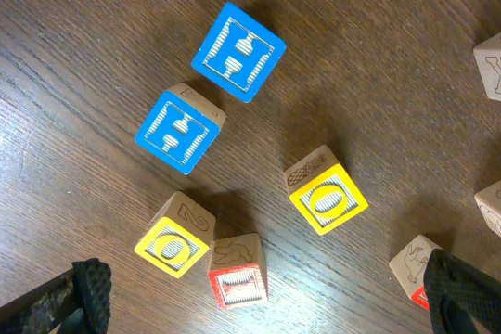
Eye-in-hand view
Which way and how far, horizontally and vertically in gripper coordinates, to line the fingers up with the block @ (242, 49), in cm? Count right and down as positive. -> -0.6, -6.1
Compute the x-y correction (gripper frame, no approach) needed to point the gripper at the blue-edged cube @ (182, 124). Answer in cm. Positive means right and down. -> -3.4, -3.0
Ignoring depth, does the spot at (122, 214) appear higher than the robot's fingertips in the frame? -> yes
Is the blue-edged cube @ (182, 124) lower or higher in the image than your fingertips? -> higher
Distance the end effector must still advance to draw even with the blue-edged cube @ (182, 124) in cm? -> 6.0
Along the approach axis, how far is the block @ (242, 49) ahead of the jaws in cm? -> 6.3
